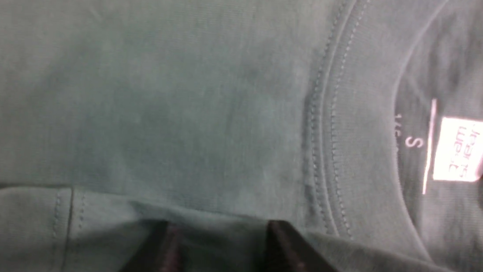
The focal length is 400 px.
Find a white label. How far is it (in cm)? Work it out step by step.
Pixel: (456, 149)
Endpoints: (457, 181), (461, 118)
Size in pixels = sqrt((461 - 457)^2 + (181 - 118)^2) = 63 px
Real size ≈ 2.0 cm
Distance = focal length * real size / size in pixels = 400 * 2.0 / 63 = 12.7 cm
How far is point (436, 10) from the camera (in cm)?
13.2
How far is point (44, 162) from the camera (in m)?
0.119
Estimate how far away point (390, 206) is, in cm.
12.9
